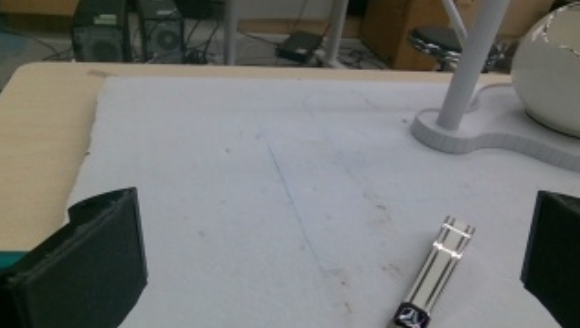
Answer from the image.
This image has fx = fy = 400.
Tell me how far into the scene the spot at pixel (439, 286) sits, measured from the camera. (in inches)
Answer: 8.4 in
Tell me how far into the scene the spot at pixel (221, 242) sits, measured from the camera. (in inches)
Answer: 9.0 in
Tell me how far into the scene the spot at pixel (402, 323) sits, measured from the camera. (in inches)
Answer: 7.4 in
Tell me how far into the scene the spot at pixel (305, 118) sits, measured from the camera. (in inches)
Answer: 14.4 in
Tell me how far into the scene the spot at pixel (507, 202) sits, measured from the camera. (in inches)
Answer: 11.8 in
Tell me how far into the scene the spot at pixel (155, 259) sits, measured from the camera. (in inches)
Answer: 8.4 in
